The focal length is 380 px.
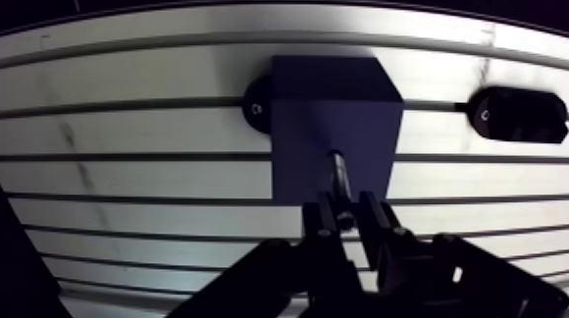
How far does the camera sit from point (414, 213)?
344mm

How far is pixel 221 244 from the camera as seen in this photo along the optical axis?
1.214 feet

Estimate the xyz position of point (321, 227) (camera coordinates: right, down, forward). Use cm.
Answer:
(1.4, 2.6, 14.4)

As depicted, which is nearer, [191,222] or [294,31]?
[294,31]

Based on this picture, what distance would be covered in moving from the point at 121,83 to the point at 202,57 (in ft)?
0.23

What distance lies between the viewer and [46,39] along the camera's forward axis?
0.24m

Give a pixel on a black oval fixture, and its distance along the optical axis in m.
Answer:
(517, 114), 0.252 m

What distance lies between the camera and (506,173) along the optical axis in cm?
31.6

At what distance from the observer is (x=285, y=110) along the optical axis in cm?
20.3

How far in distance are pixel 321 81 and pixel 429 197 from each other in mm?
180

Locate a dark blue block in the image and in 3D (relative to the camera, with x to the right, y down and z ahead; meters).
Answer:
[334,119], at (0.027, -0.022, 0.207)

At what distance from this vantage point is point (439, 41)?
253mm

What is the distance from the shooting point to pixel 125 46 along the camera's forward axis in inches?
10.06

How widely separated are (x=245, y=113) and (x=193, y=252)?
18.3cm

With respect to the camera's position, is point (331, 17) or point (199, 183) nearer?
point (331, 17)

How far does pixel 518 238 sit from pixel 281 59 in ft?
1.12

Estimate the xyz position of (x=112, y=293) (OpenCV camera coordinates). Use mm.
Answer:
(-226, 177, 435)

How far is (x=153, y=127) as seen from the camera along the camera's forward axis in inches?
11.42
